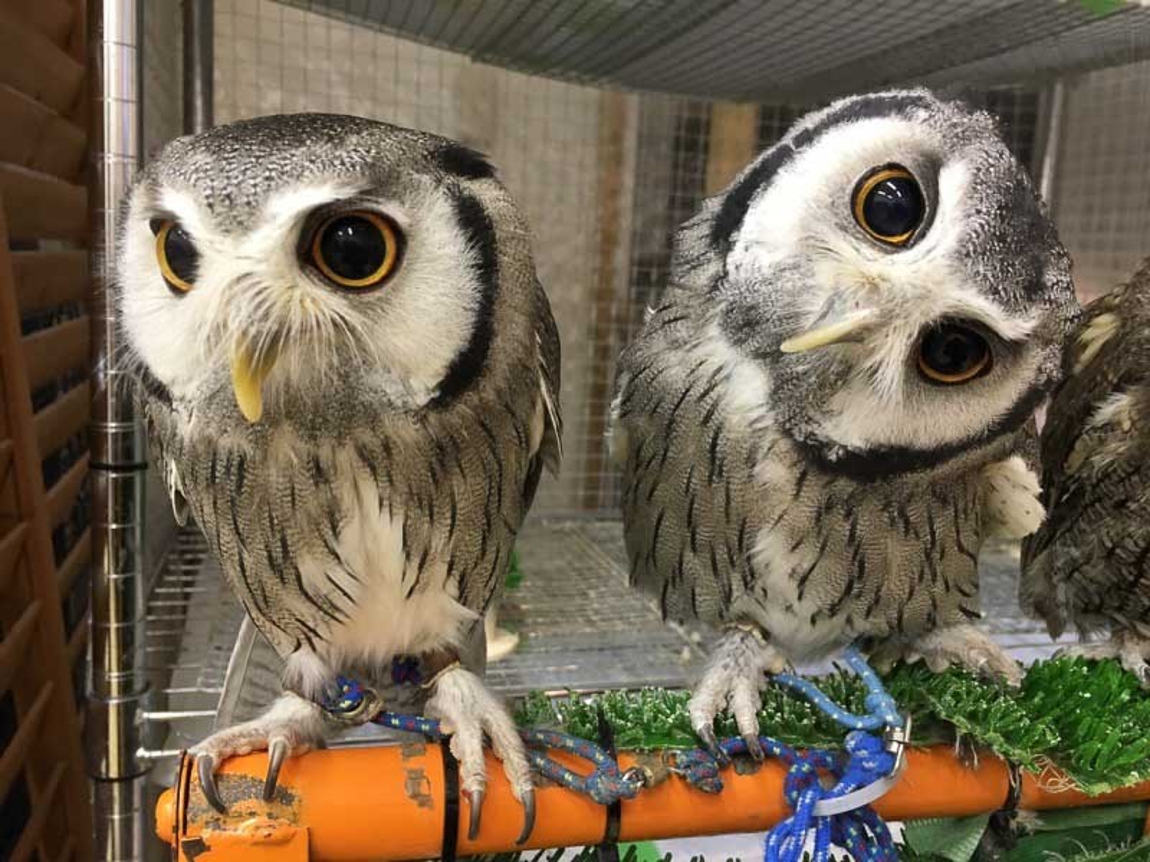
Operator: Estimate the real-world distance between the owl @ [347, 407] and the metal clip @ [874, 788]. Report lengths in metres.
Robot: approx. 0.151 metres
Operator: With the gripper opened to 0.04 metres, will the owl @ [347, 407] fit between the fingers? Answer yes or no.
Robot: no
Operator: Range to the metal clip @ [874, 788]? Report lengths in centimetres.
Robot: approx. 26.5 centimetres
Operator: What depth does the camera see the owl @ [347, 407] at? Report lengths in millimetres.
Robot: approx. 243 millimetres
